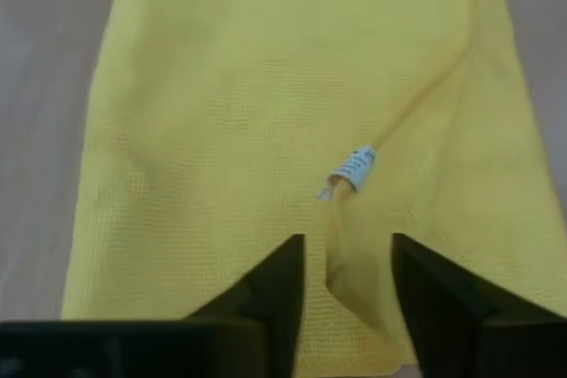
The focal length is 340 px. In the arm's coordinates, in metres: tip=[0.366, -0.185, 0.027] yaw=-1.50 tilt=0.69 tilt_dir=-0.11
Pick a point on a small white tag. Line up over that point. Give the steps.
Small white tag: at (354, 169)
Going straight down, the gripper lands at: (336, 260)
Offset right in the image ≈ 0.008 m
Offset up in the image ≈ 0.037 m
Image right, in the arm's axes = (cos(yaw), sin(yaw)) = (cos(-1.50), sin(-1.50)) = (0.071, -0.997)
Image up, in the arm's axes = (-sin(yaw), cos(yaw)) = (0.997, 0.071)
Move = offset right · image right + offset up · image up = 0.008 · (0.071, -0.997) + 0.037 · (0.997, 0.071) = (0.037, -0.005) m
Goal = tip + move = (0.366, -0.185) + (0.037, -0.005) = (0.403, -0.190) m
Length of the move = √(0.037² + (-0.005)²) = 0.037 m
Already lined up (within 0.02 m)? 0.037 ≥ 0.02, so no
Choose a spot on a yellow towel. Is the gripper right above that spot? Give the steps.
Yellow towel: at (247, 87)
Going straight down, the gripper lands at: (336, 260)
Offset right in the image ≈ -0.039 m
Offset up in the image ≈ 0.078 m
Image right, in the arm's axes = (cos(yaw), sin(yaw)) = (cos(-1.50), sin(-1.50)) = (0.071, -0.997)
Image up, in the arm's axes = (-sin(yaw), cos(yaw)) = (0.997, 0.071)
Move = offset right · image right + offset up · image up = -0.039 · (0.071, -0.997) + 0.078 · (0.997, 0.071) = (0.075, 0.044) m
Goal = tip + move = (0.366, -0.185) + (0.075, 0.044) = (0.441, -0.141) m
Length of the move = √(0.075² + 0.044²) = 0.087 m
Lined up (within 0.02 m)? 0.087 ≥ 0.02, so no
